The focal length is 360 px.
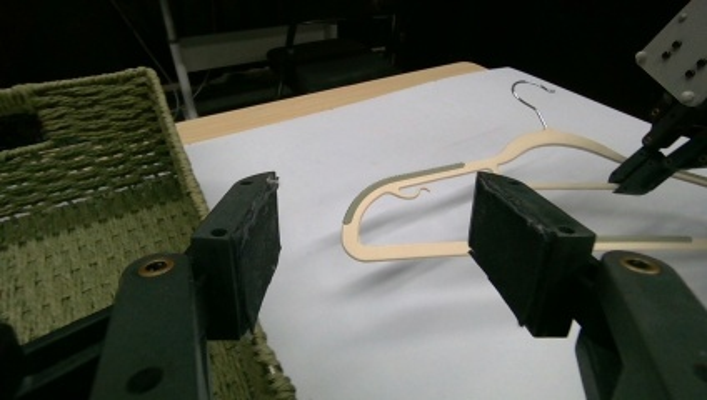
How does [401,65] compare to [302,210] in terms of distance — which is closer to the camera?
[302,210]

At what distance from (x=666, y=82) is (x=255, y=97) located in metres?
1.84

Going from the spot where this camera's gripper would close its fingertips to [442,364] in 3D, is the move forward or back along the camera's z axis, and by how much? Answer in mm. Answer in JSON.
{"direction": "forward", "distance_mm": 134}

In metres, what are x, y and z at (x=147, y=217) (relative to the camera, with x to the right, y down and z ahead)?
(-0.192, 0.016, 0.335)

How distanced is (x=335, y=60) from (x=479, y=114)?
2.723 ft

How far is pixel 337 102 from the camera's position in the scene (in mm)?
590

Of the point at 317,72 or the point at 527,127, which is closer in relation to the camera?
the point at 527,127

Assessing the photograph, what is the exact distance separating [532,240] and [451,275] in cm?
23.4

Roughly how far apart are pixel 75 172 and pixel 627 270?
0.40m

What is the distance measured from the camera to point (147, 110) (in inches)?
12.95

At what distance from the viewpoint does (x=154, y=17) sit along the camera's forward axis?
5.089 feet

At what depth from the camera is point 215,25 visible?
1.58 metres

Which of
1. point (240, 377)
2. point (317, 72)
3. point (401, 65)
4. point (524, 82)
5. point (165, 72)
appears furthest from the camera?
point (165, 72)

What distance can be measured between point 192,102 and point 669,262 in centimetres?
173.3

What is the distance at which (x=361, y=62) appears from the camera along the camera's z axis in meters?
1.24

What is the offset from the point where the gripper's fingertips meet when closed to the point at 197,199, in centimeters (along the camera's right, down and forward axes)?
(-8.9, -0.3, 7.1)

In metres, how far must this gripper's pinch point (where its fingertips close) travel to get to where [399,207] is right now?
0.26

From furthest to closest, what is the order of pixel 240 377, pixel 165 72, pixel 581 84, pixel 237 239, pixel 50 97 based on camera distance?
1. pixel 165 72
2. pixel 581 84
3. pixel 50 97
4. pixel 240 377
5. pixel 237 239

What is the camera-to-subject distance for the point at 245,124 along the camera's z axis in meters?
0.52

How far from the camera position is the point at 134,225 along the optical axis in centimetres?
32.6

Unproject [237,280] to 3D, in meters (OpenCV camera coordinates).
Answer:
(-0.025, 0.017, 0.076)

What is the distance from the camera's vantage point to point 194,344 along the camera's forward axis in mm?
54

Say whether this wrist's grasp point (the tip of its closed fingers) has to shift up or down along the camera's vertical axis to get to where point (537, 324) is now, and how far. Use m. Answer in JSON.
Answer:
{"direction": "down", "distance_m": 0.026}

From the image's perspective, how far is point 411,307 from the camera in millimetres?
278

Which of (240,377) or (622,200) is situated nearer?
(240,377)

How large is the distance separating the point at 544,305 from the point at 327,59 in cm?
128.4

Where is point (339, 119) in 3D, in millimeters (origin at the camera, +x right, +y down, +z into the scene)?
(-20, -112, 500)
